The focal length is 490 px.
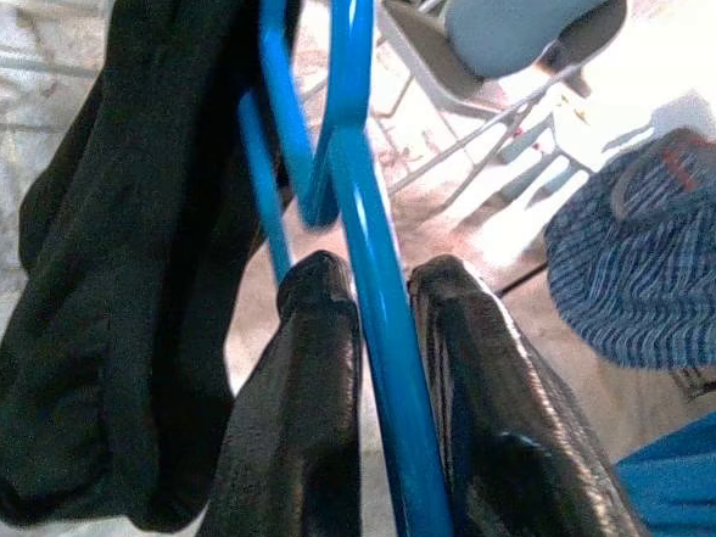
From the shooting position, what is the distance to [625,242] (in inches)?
30.10

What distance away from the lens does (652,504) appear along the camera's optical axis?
75.4cm

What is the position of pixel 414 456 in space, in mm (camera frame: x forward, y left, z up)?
(69, -8, -26)

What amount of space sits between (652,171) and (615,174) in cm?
5.5

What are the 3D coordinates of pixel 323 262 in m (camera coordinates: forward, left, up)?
(0.089, 0.006, 0.001)

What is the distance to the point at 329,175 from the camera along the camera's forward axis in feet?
0.297

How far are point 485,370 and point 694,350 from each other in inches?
27.24

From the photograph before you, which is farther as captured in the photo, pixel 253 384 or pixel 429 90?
pixel 429 90

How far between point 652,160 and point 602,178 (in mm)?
77

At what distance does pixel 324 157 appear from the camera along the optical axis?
0.091m

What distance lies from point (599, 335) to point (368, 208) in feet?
2.450

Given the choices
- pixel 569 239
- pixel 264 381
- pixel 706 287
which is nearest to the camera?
pixel 264 381

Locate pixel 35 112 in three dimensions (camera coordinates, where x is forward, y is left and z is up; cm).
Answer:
(93.0, 62.6, 30.3)

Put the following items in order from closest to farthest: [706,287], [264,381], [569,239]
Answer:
[264,381]
[706,287]
[569,239]

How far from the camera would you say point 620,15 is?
103.7 centimetres

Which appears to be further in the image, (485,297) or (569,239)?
(569,239)

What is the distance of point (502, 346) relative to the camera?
0.067 meters

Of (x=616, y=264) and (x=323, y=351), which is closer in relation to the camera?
(x=323, y=351)

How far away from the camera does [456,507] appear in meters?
0.063

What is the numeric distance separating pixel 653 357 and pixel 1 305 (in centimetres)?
95.3

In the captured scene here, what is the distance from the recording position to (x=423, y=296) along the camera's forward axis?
0.277 feet

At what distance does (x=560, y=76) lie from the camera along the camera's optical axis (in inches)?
42.78

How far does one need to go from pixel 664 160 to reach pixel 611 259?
174 mm
